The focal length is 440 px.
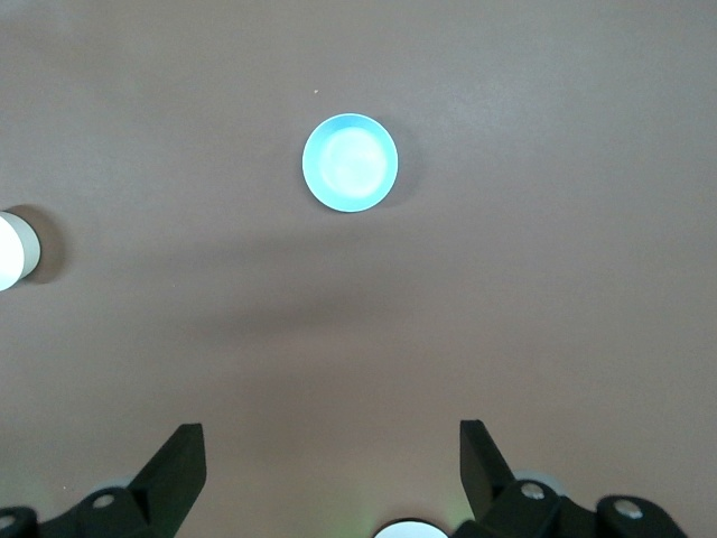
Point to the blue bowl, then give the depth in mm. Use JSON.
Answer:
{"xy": [350, 164], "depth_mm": 573}

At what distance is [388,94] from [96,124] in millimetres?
402

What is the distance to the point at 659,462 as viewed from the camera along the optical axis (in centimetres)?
63.7

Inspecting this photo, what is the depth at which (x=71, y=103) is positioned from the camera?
589 millimetres

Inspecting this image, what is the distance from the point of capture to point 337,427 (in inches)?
26.03

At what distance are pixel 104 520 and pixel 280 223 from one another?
0.524 metres

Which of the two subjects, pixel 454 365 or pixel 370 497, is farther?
pixel 370 497

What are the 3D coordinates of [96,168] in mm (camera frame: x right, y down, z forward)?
(-373, -144, 606)

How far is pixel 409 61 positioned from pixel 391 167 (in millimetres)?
135

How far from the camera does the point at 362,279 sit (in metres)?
0.612

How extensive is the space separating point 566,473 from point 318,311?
1.475 ft

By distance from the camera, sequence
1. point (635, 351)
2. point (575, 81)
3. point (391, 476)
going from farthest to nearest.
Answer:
point (391, 476)
point (635, 351)
point (575, 81)

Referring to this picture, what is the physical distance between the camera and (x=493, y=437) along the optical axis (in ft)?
2.125

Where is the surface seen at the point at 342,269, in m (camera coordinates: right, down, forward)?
(-0.027, -0.002, 0.611)

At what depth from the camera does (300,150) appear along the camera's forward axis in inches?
22.87

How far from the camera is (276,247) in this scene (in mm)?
611

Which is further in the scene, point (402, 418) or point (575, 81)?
point (402, 418)

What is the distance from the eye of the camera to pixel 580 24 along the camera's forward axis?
0.521m
